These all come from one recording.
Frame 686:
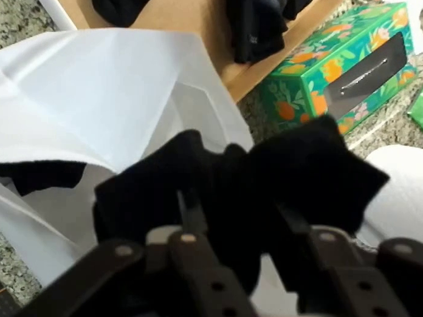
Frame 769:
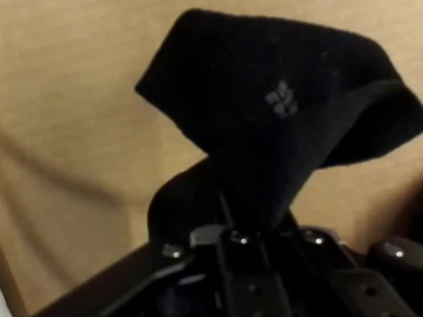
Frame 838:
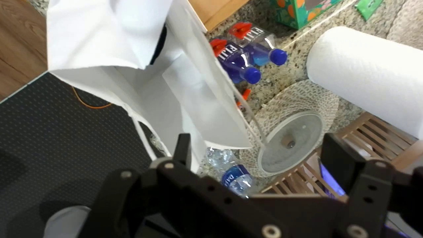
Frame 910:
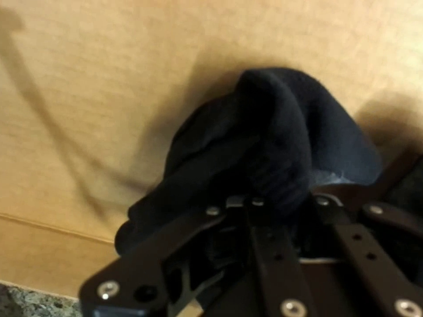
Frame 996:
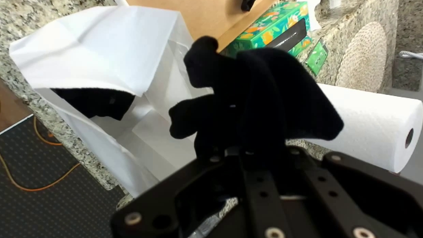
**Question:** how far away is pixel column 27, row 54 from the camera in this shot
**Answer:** roughly 26.8 cm

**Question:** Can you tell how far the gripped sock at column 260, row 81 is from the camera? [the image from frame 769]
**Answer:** roughly 13.4 cm

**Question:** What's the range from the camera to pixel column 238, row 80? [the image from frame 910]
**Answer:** roughly 14.8 cm

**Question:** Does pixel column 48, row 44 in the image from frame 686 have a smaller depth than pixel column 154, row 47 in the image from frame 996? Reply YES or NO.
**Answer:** NO

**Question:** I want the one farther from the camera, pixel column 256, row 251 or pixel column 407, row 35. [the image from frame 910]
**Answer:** pixel column 407, row 35

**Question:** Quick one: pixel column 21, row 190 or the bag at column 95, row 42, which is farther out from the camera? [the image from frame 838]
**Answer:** pixel column 21, row 190

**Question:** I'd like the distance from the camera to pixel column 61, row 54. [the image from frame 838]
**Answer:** roughly 19.4 cm

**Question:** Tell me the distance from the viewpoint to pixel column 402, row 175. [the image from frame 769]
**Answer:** roughly 25.2 cm

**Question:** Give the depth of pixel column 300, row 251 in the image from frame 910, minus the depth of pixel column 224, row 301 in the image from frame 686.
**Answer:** 4.2 cm

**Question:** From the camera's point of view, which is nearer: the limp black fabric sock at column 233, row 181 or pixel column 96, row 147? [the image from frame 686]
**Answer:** the limp black fabric sock at column 233, row 181

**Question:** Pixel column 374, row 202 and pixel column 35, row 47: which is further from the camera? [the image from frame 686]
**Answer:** pixel column 374, row 202

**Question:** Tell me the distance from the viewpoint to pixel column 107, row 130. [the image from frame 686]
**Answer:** roughly 22.0 cm

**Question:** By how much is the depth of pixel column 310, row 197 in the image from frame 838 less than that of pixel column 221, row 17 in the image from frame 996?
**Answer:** 50.8 cm

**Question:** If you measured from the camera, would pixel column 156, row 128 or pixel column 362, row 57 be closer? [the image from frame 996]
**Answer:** pixel column 156, row 128

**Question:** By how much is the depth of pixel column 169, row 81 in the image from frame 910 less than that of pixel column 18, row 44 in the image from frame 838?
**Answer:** 95.9 cm

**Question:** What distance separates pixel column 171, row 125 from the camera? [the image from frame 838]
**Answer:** roughly 38.5 cm

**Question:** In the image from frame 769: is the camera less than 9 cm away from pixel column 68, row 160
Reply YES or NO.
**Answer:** NO

